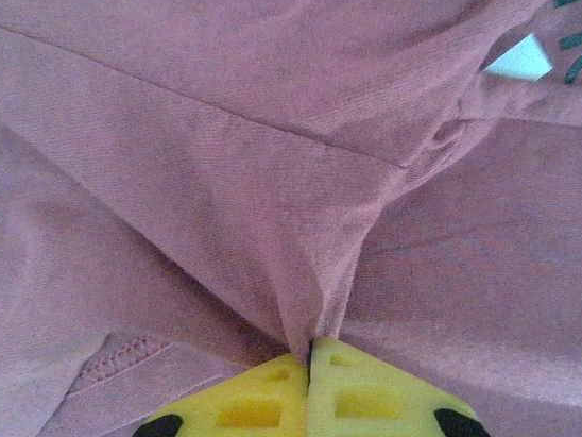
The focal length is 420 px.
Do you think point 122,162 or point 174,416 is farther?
point 122,162

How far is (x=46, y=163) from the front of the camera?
0.359 feet

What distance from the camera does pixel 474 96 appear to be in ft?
0.30

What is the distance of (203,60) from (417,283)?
0.248ft

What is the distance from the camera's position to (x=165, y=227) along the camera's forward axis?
0.10 meters

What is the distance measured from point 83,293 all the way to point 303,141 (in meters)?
0.07

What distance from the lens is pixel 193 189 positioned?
4.07 inches

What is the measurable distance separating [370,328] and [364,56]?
0.07 meters

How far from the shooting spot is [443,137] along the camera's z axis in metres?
0.09

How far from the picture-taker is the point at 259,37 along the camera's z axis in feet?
0.32

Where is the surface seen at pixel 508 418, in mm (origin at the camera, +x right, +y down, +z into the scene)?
(57, 52, 108)

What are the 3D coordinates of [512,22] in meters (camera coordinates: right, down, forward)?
(0.047, -0.042, 0.086)

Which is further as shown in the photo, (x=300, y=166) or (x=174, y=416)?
(x=300, y=166)

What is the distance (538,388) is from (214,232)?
9.1cm

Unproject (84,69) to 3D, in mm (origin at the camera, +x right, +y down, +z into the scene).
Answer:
(-51, -37, 104)

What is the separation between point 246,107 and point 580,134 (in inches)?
3.02

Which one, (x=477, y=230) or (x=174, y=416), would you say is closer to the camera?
(x=174, y=416)

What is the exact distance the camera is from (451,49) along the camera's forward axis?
8.7 cm

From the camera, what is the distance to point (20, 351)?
0.351ft

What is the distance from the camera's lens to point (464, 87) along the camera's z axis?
3.57 inches

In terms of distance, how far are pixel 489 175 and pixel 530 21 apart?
3.4 cm
